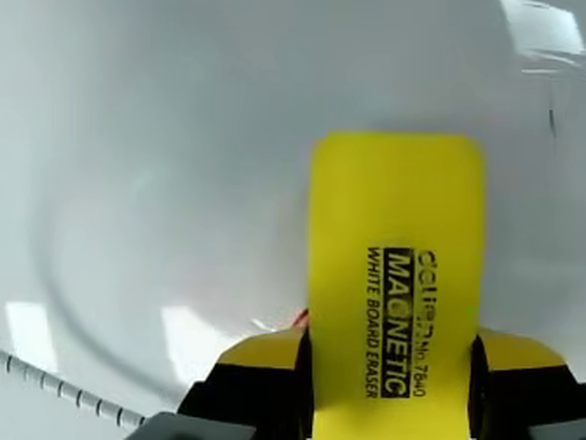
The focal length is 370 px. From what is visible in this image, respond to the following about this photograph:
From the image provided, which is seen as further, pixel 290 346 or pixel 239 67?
pixel 239 67

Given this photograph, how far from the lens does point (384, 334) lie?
0.09 meters

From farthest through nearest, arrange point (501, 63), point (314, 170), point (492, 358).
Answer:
point (501, 63)
point (314, 170)
point (492, 358)

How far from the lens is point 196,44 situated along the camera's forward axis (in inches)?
5.75

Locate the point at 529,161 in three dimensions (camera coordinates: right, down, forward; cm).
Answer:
(8.8, -2.1, 11.6)

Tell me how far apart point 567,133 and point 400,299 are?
0.10m

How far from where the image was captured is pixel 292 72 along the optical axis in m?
0.14

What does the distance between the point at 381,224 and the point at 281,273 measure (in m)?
0.05

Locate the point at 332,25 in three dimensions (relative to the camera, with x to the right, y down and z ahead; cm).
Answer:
(1.3, -7.8, 13.4)

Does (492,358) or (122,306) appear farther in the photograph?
(122,306)

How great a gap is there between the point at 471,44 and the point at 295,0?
0.08 metres

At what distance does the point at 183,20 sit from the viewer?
5.85 inches

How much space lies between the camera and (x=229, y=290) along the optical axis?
0.447 feet

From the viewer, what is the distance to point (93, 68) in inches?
6.22

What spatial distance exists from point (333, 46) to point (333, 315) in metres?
0.10

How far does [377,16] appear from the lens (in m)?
0.13

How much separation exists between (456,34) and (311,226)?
0.329 feet

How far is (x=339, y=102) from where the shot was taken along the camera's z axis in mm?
132

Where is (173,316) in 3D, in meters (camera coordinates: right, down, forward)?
(-0.050, 0.039, 0.141)

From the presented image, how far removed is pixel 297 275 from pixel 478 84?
0.328 ft

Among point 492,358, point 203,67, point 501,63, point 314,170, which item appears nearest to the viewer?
point 492,358

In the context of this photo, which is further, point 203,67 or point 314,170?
point 203,67

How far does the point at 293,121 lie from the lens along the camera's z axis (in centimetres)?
13.5
